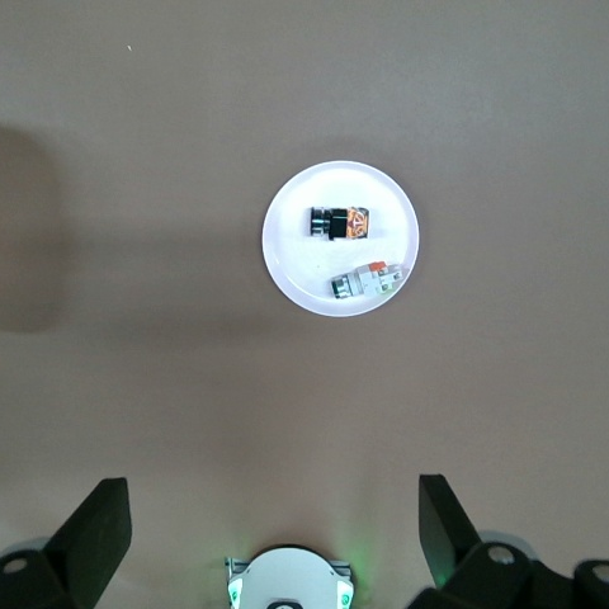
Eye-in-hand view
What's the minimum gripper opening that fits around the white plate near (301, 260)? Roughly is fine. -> 18 centimetres
